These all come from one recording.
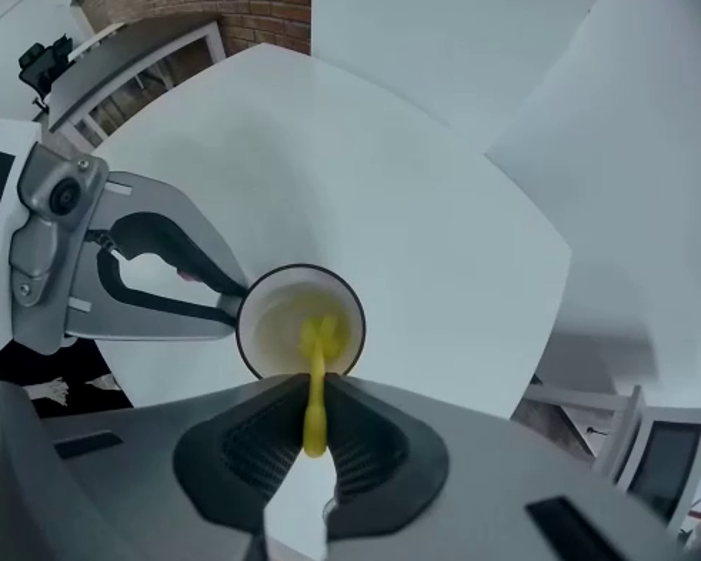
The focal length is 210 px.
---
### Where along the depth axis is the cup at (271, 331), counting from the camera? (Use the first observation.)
136 millimeters

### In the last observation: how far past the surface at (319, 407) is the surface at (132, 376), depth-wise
62 millimeters

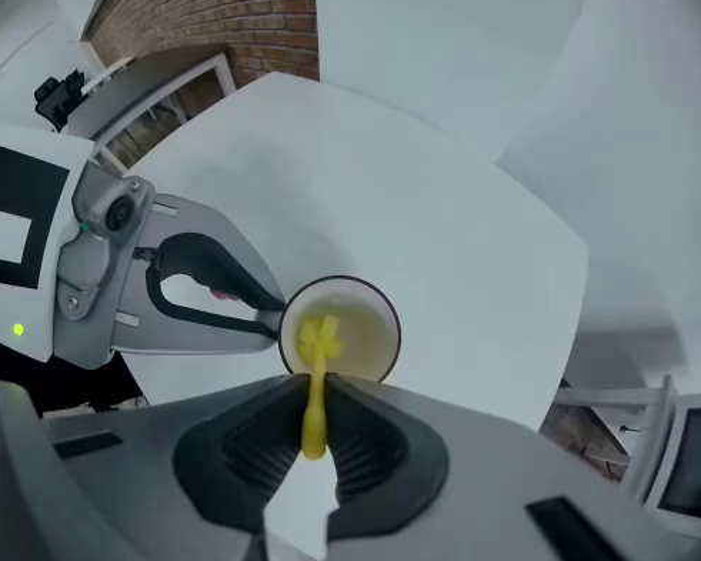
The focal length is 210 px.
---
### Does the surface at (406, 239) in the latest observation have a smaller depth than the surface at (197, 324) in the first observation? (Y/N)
N

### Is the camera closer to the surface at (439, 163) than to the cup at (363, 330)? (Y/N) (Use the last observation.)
N

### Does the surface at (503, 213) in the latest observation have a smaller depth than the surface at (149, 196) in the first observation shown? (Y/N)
N

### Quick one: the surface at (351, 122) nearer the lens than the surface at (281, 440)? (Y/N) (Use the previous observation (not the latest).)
N

